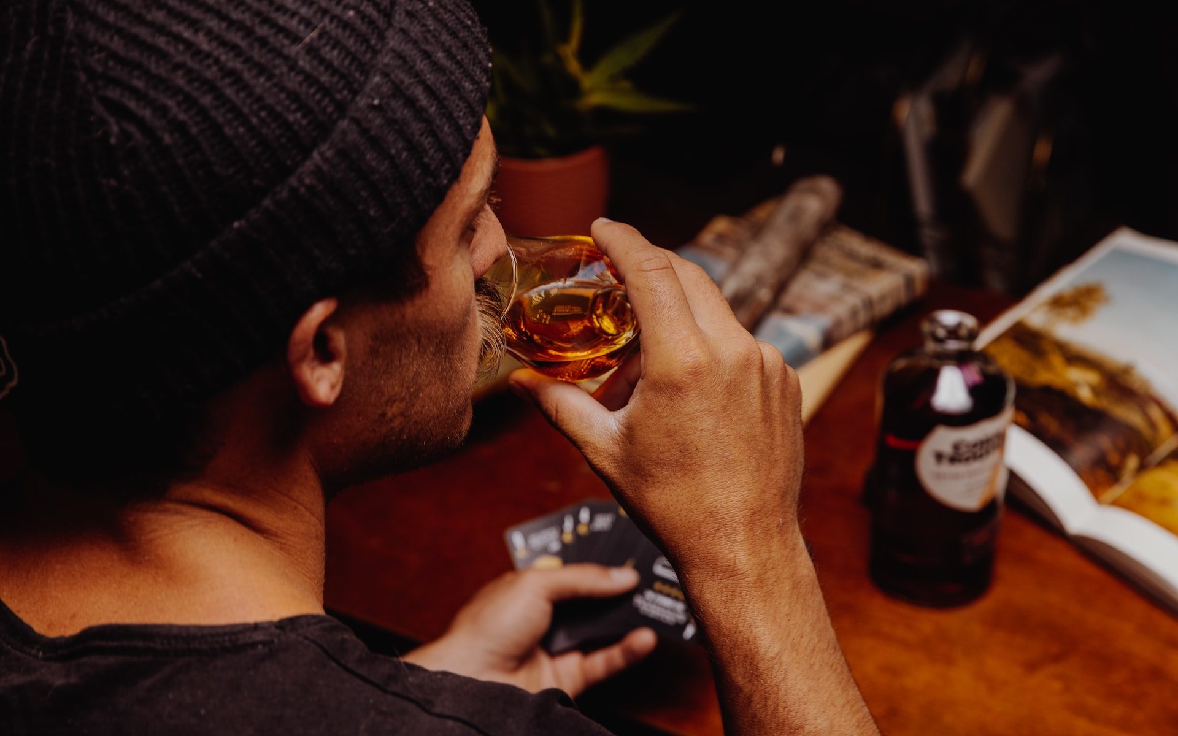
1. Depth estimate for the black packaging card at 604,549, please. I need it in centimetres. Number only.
105.5
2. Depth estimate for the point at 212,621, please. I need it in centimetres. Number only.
77.1
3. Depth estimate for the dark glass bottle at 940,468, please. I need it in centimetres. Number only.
97.8
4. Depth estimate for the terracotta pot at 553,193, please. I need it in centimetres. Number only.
124.7
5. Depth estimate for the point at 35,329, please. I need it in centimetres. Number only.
75.0
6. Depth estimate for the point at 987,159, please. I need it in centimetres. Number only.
164.9
